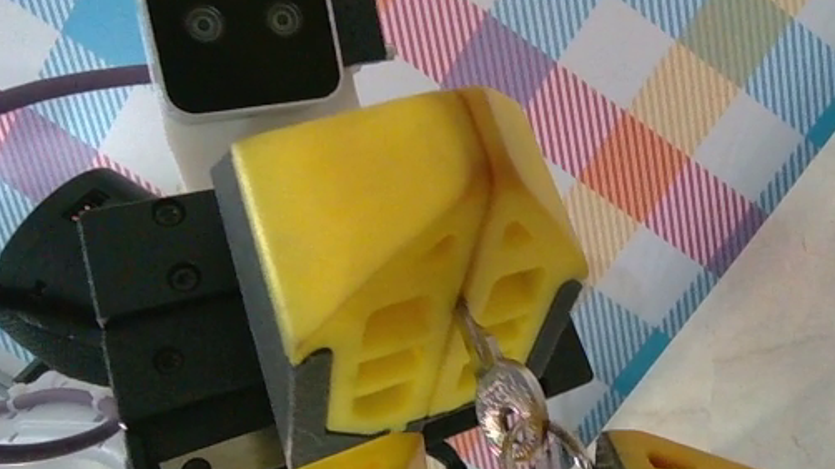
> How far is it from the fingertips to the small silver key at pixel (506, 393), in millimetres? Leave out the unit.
11
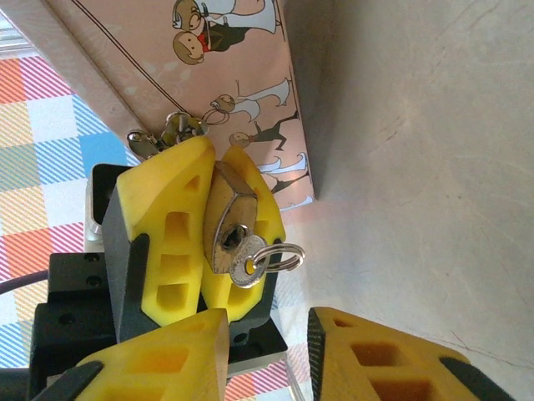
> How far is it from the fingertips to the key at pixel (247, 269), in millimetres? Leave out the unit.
24
